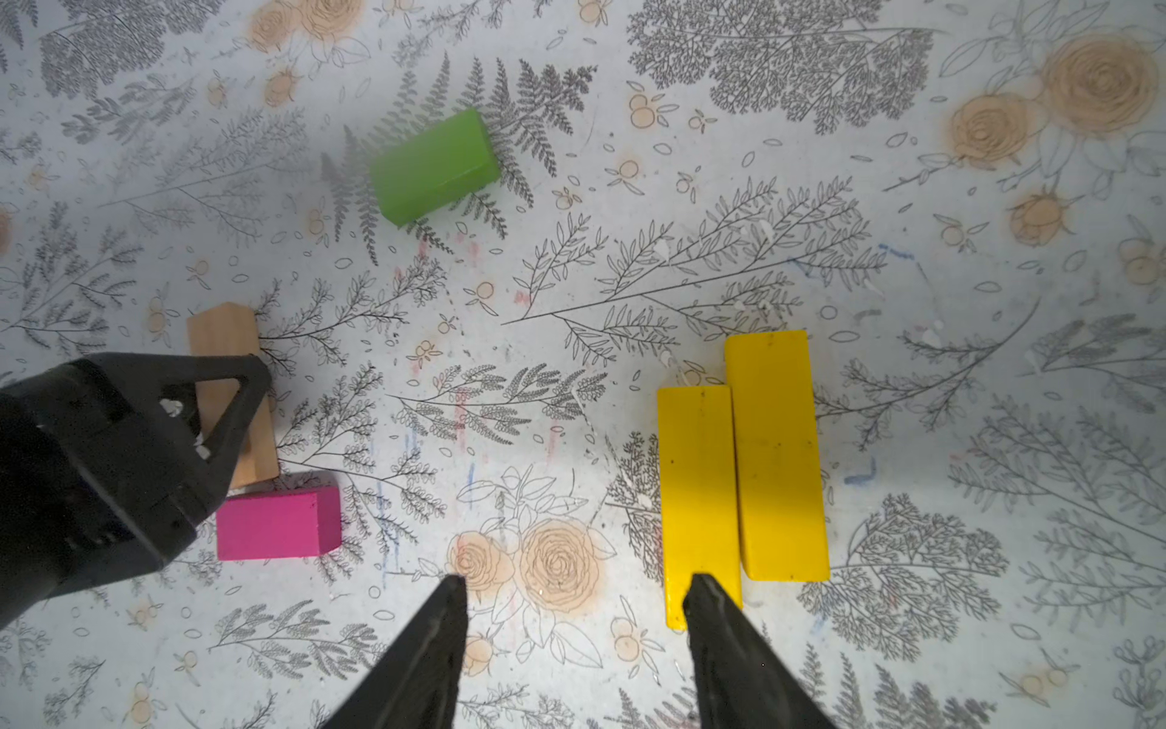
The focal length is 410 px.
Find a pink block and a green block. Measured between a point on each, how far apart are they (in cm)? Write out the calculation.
Pink block: pixel (278, 524), depth ≈ 19.9 cm
Green block: pixel (432, 167), depth ≈ 19.9 cm
Gap across the image ≈ 17.9 cm
Depth gap = 19.9 - 19.9 = 0.0 cm
Straight-line distance = sqrt(gap across the image^2 + depth gap^2) = sqrt(17.9^2 + 0.0^2) = 17.9 cm
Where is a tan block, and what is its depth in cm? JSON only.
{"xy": [223, 341], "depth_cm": 21.7}
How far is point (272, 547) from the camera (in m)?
0.199
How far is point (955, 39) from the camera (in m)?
0.173
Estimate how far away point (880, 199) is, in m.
0.174
